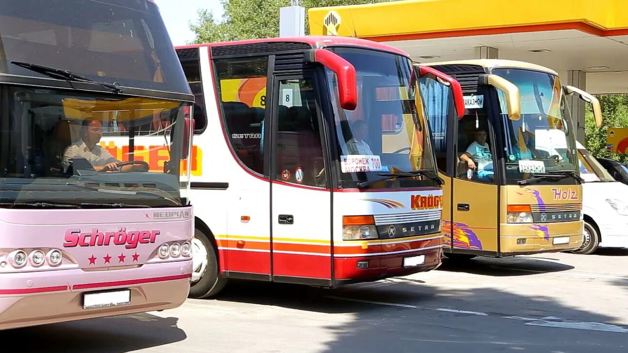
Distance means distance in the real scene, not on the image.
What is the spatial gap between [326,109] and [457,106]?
2277mm

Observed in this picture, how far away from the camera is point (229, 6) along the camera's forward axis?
5585 cm

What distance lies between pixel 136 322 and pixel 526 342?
151 inches

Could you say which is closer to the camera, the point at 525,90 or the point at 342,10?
the point at 525,90

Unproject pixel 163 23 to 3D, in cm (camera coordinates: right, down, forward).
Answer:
(-134, -136, 824)

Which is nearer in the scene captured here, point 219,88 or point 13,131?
point 13,131

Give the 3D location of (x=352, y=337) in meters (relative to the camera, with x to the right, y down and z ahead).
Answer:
(0.36, 1.50, 8.62)

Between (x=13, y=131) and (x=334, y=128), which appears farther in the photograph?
(x=334, y=128)

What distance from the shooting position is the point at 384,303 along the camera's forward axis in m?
10.9

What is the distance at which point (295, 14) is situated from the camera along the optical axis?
1751 centimetres

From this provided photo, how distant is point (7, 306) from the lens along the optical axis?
6.68 m

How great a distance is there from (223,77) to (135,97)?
10.8 feet

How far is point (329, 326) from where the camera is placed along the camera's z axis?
9215 mm

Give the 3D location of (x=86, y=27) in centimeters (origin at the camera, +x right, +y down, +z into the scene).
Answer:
(-185, -121, 749)

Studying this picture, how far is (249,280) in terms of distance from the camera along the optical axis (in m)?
11.9

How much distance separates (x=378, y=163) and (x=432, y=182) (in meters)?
1.01

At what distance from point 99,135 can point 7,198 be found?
953 mm

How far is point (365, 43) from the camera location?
10.2 m

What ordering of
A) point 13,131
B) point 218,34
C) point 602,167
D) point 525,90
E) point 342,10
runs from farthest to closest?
point 218,34
point 342,10
point 602,167
point 525,90
point 13,131

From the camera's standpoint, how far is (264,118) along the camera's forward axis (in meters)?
10.3

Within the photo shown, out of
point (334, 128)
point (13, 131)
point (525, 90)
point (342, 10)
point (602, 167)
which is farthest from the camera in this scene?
point (342, 10)

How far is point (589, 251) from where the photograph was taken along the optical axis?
16.8 meters

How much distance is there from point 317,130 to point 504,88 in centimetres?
346
